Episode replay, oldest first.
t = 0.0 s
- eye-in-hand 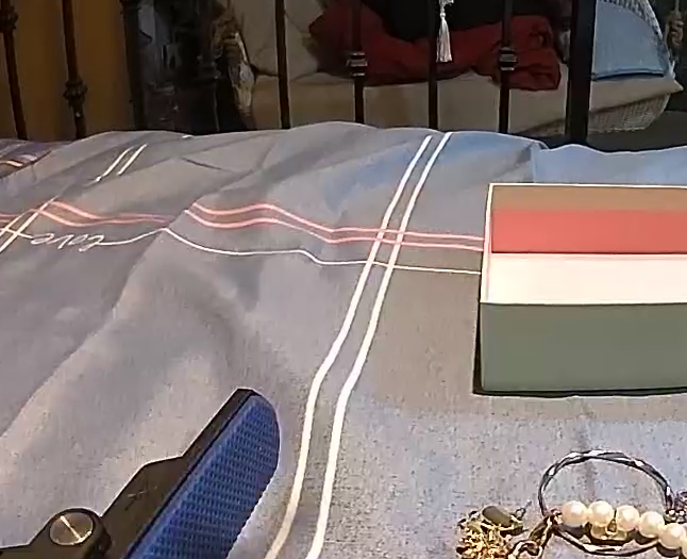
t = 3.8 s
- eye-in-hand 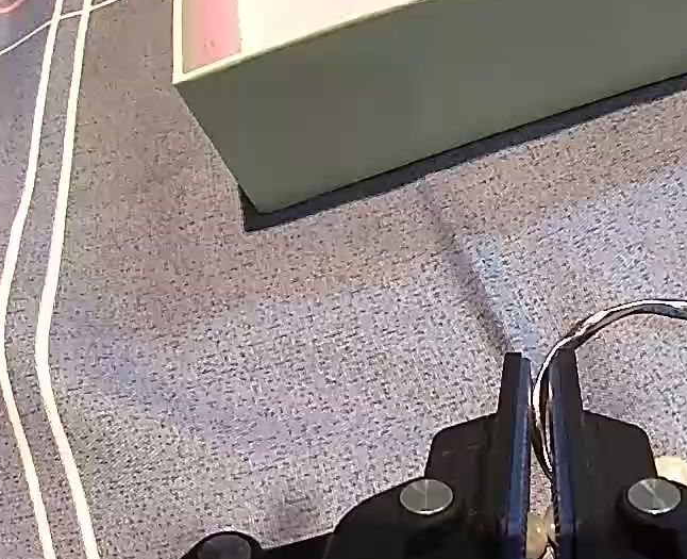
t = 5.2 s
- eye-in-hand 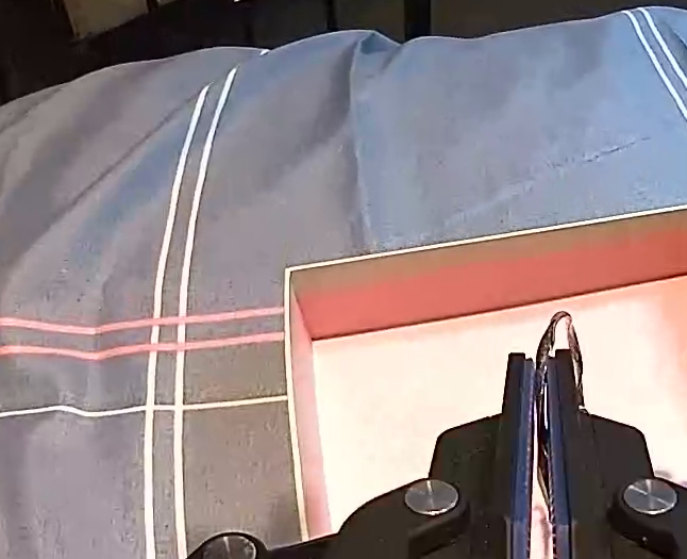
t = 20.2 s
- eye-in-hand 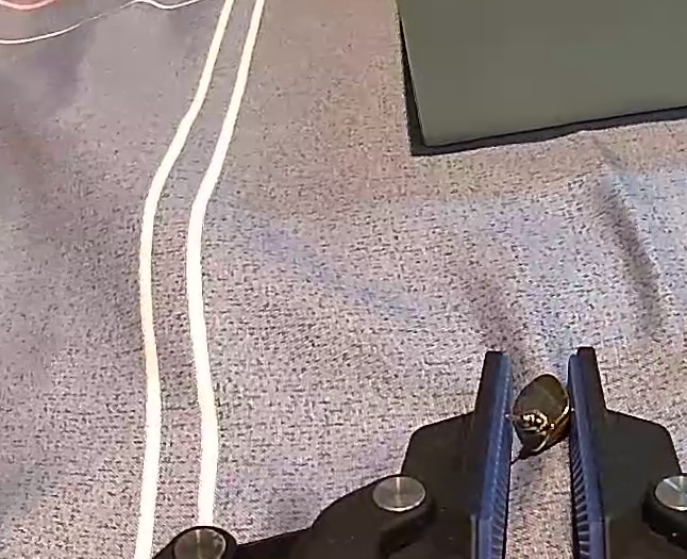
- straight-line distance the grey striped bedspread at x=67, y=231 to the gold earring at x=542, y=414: 13.6 centimeters
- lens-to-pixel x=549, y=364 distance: 12.4 centimeters
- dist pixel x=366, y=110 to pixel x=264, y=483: 11.5 centimeters
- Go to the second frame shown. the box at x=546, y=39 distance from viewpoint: 12.5 centimeters
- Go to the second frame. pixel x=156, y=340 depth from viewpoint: 14.8 centimeters
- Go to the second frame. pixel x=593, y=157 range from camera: 14.1 centimeters
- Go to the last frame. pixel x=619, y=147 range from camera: 15.7 centimeters
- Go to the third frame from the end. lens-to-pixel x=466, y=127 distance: 14.5 centimeters
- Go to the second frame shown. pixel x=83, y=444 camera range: 13.8 centimeters
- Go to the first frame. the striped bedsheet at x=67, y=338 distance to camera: 34.9 centimeters
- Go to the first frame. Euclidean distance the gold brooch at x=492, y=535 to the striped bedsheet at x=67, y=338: 25.4 centimeters
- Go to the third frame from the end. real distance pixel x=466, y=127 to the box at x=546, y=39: 2.8 centimeters
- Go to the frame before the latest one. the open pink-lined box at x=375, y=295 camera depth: 27.3 centimeters
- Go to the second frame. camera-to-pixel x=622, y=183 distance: 13.5 centimeters
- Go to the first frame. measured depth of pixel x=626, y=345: 26.7 centimeters
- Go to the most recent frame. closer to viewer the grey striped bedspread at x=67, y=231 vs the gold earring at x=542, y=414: the gold earring
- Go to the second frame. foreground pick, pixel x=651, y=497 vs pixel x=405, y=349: pixel x=651, y=497
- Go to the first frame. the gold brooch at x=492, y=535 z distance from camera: 21.1 centimeters
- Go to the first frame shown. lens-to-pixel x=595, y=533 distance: 20.5 centimeters
